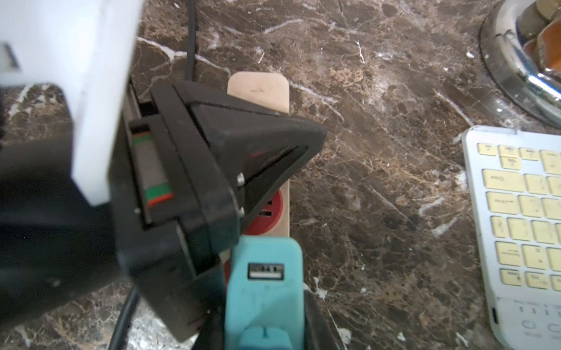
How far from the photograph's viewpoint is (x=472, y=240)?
0.579 ft

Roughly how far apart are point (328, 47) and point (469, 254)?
193 mm

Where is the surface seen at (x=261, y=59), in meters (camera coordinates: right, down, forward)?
(-0.018, -0.100, 0.209)

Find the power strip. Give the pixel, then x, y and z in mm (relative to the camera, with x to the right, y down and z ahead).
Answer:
[257, 89], at (-17, -57, 163)

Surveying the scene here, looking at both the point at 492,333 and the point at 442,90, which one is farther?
the point at 442,90

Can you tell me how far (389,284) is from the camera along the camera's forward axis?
0.162 metres

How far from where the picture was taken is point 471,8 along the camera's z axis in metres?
0.249

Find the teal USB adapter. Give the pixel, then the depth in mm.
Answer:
[264,283], 74 mm

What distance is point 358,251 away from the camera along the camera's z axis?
16.7cm

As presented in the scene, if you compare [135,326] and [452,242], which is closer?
[135,326]

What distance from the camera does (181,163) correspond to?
0.199ft

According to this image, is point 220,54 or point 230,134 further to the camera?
point 220,54

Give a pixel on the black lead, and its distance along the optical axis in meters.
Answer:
[189, 26], 0.212 meters

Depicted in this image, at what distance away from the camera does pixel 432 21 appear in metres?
0.239

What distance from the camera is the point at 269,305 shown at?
2.84 inches

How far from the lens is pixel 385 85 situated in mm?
211

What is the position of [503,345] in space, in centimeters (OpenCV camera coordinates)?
(14.2, 10.3, 15.8)

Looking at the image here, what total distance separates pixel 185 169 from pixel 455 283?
19.4 centimetres

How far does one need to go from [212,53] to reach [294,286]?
0.663ft

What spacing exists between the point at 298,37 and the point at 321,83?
5.2cm
